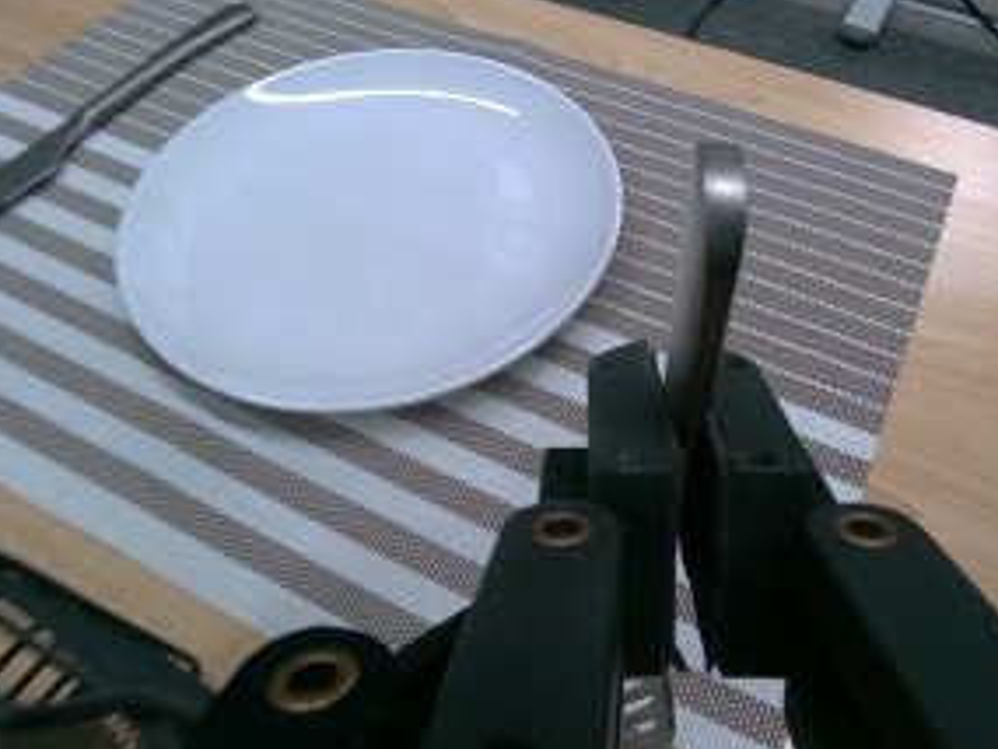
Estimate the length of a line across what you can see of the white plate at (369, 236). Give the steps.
Real size ≈ 19.9 cm
Opposite edges: (120, 229), (618, 229)
Apparent size = 618 - 120 = 498 px
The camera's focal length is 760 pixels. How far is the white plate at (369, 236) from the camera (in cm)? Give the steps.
Depth = focal length × real size / apparent size = 760 × 19.9 / 498 = 30.4 cm
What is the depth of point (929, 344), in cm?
29.4
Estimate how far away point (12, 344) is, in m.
0.29
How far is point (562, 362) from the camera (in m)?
0.29
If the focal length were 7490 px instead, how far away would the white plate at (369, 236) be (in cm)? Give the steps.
Depth = focal length × real size / apparent size = 7490 × 19.9 / 498 = 299.3 cm
